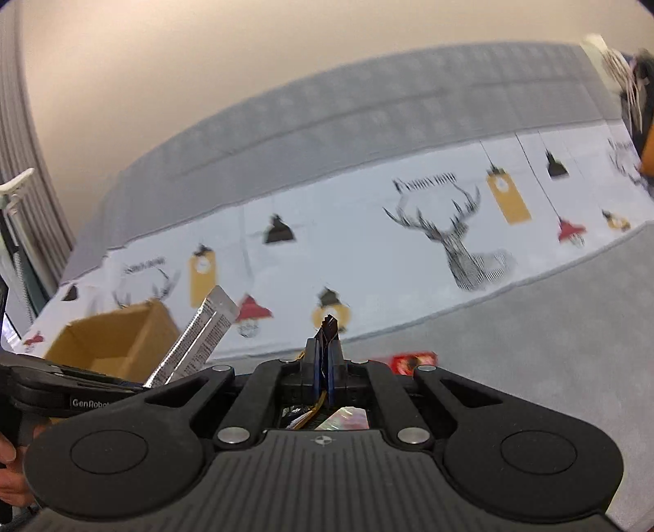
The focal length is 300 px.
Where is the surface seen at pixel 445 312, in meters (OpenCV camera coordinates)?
(0.172, 0.053, 0.424)

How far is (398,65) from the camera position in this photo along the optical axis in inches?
20.90

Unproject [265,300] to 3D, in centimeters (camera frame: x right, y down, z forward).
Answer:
(-10.8, 4.1, 52.5)

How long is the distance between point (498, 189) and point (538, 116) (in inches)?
9.50

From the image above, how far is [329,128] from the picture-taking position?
1.843 feet

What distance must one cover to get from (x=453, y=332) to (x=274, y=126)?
51.4cm

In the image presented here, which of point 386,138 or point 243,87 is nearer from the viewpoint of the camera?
point 386,138

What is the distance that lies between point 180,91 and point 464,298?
85.8cm

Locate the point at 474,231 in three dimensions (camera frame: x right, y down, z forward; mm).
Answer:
(257, -80, 491)

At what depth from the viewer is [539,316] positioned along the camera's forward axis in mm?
349

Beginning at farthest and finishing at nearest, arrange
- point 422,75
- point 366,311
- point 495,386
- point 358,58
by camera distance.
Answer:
point 358,58, point 422,75, point 366,311, point 495,386

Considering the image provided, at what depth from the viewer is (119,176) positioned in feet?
2.075

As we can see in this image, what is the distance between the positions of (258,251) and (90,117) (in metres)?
0.835

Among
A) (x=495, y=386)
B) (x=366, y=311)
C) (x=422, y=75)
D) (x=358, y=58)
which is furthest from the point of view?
(x=358, y=58)

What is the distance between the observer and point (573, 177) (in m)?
0.475

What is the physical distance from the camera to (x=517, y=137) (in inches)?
20.10

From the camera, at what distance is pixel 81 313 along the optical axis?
20.53 inches

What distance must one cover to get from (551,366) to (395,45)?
2.463 ft

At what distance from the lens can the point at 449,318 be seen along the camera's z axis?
0.411 meters

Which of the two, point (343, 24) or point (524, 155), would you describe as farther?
point (343, 24)

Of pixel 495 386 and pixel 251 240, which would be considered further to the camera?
pixel 251 240

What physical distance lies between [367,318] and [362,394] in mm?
375

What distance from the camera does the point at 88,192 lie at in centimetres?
80.8
